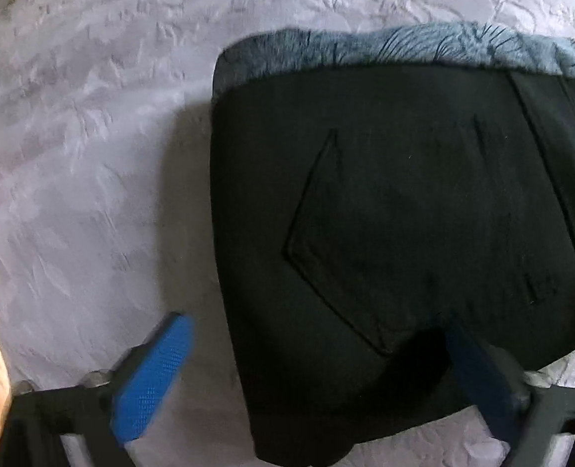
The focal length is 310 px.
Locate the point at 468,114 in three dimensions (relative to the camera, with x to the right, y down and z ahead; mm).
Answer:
(91, -60, 128)

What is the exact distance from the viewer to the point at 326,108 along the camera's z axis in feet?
0.435

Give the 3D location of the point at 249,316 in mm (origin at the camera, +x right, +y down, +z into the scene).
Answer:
(-16, 34, 122)

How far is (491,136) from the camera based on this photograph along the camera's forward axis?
0.125m

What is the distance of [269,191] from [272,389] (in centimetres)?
8.3

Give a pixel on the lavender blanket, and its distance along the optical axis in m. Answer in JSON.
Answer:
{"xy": [114, 85], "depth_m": 0.190}

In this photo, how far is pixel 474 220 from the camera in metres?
0.119

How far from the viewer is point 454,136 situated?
0.414ft

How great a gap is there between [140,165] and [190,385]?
13.8 centimetres

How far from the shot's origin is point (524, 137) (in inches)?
4.83

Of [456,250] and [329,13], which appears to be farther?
[329,13]

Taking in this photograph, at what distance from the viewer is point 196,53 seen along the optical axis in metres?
0.187

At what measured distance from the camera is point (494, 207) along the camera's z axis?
11.9 centimetres

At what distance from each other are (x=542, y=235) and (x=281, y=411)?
0.148m

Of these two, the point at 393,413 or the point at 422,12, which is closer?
the point at 393,413

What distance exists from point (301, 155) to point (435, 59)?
0.094m

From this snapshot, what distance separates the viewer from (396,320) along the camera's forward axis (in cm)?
11.4

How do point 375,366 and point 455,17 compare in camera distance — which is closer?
point 375,366

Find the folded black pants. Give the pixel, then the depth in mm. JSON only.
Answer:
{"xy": [413, 210], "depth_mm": 121}
